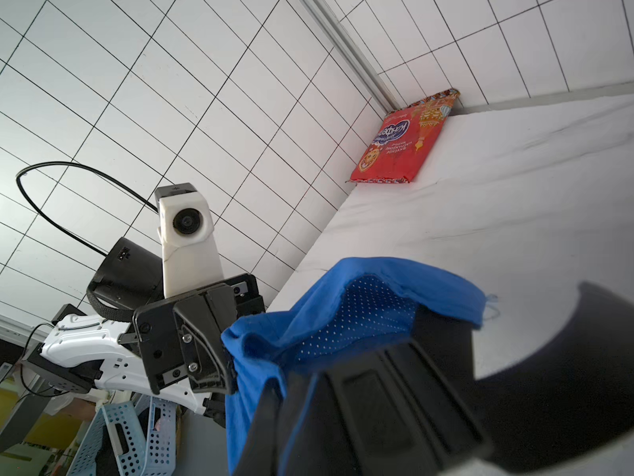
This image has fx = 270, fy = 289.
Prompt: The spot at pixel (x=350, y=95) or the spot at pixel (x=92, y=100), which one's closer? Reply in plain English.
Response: The spot at pixel (x=92, y=100) sits closer.

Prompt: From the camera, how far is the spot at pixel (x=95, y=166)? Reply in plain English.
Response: The spot at pixel (x=95, y=166) sits about 55.2 centimeters away.

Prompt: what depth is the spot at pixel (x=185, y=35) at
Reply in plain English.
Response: 57.0 centimeters, roughly.

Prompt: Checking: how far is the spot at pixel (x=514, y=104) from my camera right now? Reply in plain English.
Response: Estimated at 57.1 centimeters.

